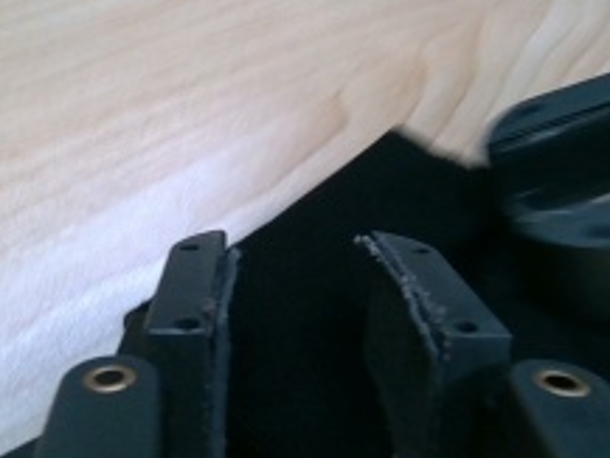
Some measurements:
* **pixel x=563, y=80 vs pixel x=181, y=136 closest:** Pixel x=181, y=136.
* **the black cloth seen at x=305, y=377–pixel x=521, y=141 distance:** 53 mm.
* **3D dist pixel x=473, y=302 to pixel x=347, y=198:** 80 mm.
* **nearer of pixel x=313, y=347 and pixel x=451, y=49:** Pixel x=313, y=347.
